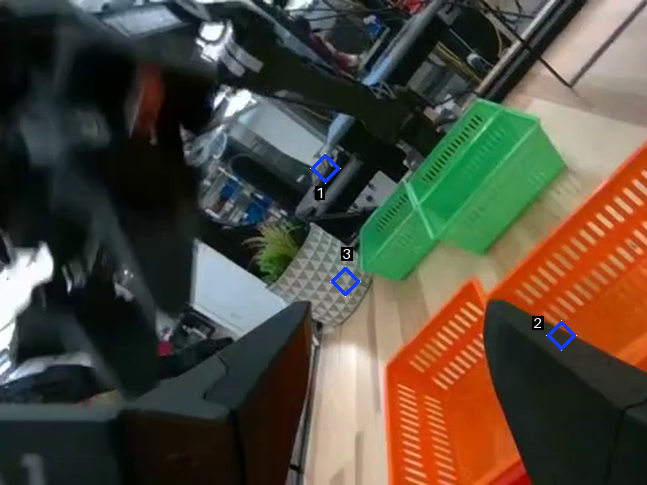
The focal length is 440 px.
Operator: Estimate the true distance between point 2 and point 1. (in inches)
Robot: 53.1 inches
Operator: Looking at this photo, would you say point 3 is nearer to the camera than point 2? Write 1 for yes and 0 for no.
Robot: 0
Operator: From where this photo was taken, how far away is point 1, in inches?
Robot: 55.3 inches
